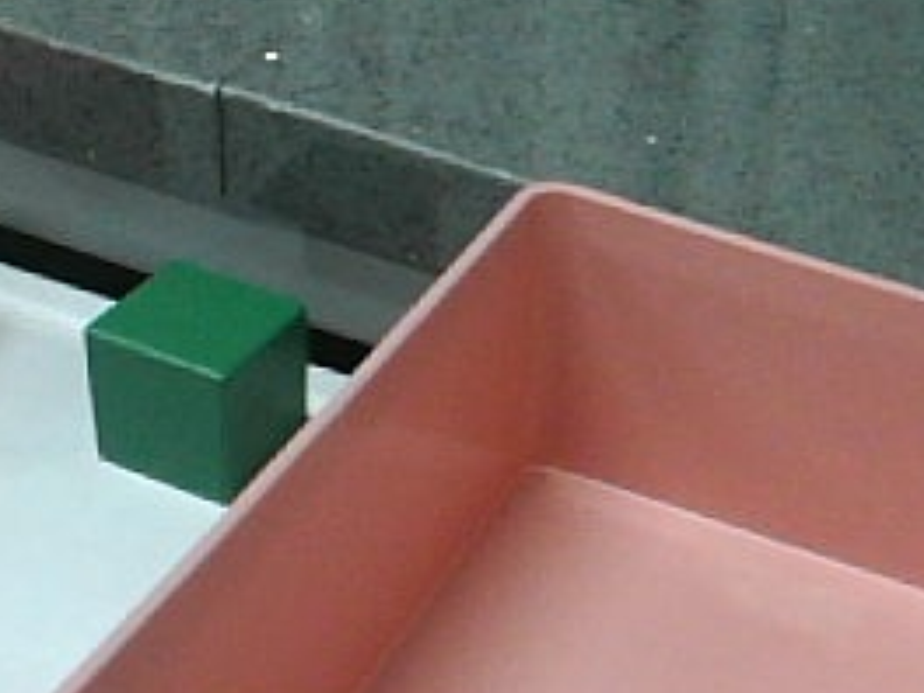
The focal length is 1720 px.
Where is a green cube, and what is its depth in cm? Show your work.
Position in the image: (204, 355)
Endpoints: (158, 477), (227, 278)
Apparent span = sqrt((227 - 158)**2 + (477 - 278)**2) = 211 px
Real span ~ 6.5 cm
Depth = focal length * real span / apparent span = 1720 * 6.5 / 211 = 53.0 cm
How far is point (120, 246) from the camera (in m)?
0.594
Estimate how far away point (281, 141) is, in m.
0.540
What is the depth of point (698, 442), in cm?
54.0
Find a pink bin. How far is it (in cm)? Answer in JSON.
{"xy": [855, 610], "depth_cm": 53.4}
